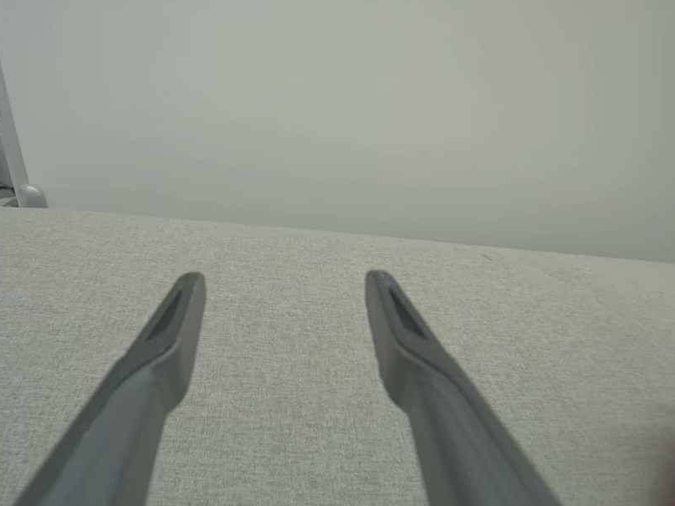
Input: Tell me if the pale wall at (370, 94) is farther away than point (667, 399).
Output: Yes.
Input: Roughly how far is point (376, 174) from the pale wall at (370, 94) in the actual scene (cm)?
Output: 11.8cm.
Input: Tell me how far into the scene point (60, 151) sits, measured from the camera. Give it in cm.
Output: 57.1cm.
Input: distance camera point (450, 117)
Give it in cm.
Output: 59.8cm.
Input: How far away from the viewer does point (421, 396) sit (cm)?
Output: 7.6cm.
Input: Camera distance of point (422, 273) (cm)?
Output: 39.2cm.
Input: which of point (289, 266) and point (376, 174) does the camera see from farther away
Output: Point (376, 174).
